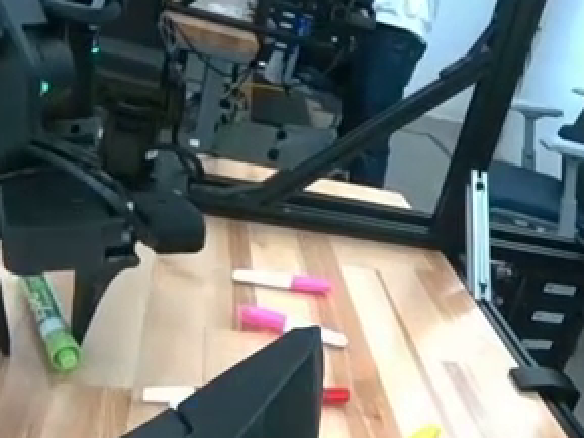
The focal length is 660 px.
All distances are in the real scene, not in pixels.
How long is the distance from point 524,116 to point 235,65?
1203mm

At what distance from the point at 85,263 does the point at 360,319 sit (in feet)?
0.882

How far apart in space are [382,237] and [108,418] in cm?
41.4

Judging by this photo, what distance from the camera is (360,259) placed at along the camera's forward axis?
0.694m

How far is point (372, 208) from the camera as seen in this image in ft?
2.567

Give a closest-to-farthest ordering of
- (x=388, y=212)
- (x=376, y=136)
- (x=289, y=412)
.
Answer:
(x=289, y=412) < (x=376, y=136) < (x=388, y=212)

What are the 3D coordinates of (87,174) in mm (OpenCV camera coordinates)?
(-106, -23, 376)

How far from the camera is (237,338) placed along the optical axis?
0.515 m

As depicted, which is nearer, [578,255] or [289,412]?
[289,412]

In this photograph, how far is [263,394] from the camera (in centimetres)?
7.9

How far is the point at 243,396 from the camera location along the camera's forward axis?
0.079 m

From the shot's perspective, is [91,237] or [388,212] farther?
[388,212]

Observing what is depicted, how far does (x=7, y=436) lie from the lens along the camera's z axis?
0.384 metres

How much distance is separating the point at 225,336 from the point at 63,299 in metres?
0.118

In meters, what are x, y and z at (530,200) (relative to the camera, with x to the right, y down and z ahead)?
(0.819, -0.065, 2.157)

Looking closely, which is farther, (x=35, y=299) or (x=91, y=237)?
(x=35, y=299)

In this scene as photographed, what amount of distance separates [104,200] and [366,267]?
13.99 inches

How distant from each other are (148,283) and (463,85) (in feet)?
1.226

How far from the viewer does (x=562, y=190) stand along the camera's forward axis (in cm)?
208.5

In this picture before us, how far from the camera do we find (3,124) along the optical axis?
315 mm

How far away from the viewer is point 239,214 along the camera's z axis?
28.49 inches

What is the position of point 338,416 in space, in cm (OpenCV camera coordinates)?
(3.3, 13.6, 44.8)

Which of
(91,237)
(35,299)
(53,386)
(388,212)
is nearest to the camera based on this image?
(91,237)
